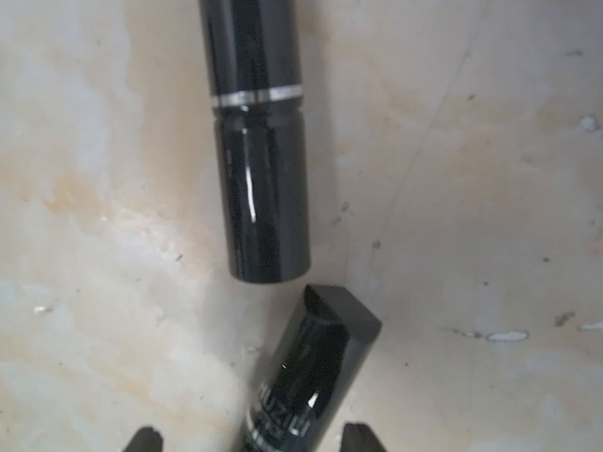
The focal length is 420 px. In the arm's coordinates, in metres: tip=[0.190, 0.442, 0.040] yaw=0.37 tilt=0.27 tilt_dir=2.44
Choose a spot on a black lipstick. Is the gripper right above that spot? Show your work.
Black lipstick: pixel (295, 412)
Spot straight below the gripper: (259, 393)
Offset right in the picture: about 0.010 m
Offset up in the picture: about -0.002 m
Picture right, in the arm's axes = (cos(yaw), sin(yaw)) = (cos(0.37), sin(0.37)) = (0.932, 0.362)
Picture up, in the arm's axes = (-sin(yaw), cos(yaw)) = (-0.362, 0.932)
Move = offset right * picture right + offset up * picture up = 0.010 * (0.932, 0.362) + (-0.002) * (-0.362, 0.932) = (0.010, 0.002) m
Goal = tip + move = (0.190, 0.442) + (0.010, 0.002) = (0.200, 0.444) m
Length of the move = sqrt(0.010^2 + 0.002^2) = 0.010 m
Lined up (within 0.02 m)? 0.010 < 0.02, so yes
